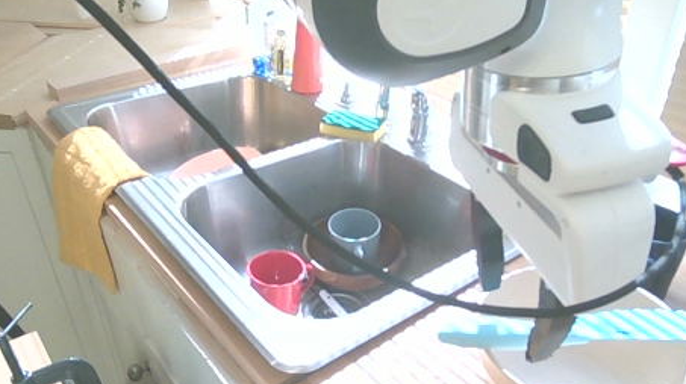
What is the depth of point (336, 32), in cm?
27.0
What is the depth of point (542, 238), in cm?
35.1
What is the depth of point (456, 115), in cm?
45.1
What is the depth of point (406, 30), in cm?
26.4
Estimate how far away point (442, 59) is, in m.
0.271
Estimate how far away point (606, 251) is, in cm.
31.1
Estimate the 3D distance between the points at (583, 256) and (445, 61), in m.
0.125
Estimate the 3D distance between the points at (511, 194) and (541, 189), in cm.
6.2
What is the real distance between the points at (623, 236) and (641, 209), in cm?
1.6
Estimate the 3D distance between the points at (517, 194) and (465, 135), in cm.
8.6
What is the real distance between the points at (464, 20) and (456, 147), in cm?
20.6
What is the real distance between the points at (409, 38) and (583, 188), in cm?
11.7
